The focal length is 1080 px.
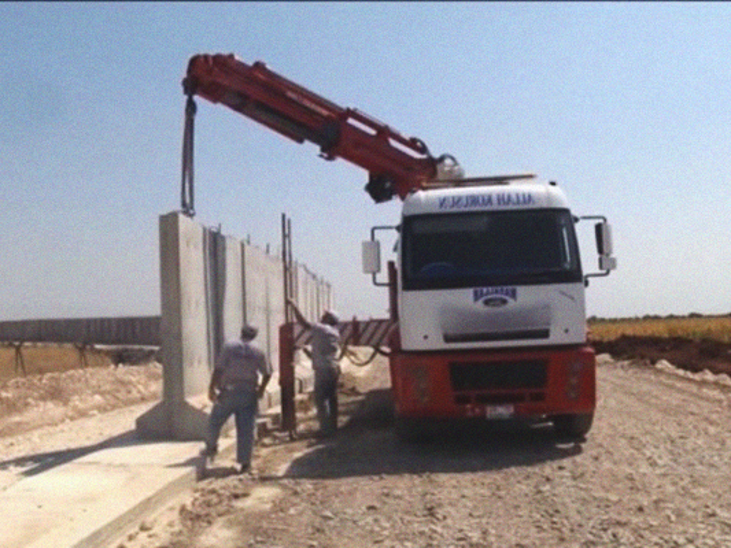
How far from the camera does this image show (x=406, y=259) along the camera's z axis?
42.3 ft

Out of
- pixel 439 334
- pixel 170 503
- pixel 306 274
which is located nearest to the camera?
pixel 170 503

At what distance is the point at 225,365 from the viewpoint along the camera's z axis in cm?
1189

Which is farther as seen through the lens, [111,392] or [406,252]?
[111,392]

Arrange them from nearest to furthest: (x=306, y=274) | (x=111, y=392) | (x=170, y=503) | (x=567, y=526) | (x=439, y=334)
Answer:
(x=567, y=526) → (x=170, y=503) → (x=439, y=334) → (x=111, y=392) → (x=306, y=274)

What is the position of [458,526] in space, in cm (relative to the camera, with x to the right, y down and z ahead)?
(74, 201, 863)

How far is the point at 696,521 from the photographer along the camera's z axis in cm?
843

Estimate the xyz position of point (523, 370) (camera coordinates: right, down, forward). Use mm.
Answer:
(1833, 1125, 12645)

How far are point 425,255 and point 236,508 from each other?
4303 mm

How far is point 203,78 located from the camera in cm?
1633

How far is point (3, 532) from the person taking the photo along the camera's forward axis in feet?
26.3

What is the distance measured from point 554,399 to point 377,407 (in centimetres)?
675

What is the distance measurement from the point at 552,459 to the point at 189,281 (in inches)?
210

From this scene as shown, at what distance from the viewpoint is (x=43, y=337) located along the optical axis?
201 feet

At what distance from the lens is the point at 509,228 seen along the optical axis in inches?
507

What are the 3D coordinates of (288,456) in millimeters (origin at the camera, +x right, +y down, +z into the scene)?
(-943, 2247, 13240)

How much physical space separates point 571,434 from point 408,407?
89.2 inches

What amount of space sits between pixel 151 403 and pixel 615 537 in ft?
52.1

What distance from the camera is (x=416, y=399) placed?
12.5 metres

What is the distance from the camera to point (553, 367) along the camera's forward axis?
1256 centimetres

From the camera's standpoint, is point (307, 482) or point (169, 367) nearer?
point (307, 482)

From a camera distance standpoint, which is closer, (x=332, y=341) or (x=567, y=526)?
(x=567, y=526)

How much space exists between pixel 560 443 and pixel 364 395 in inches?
361
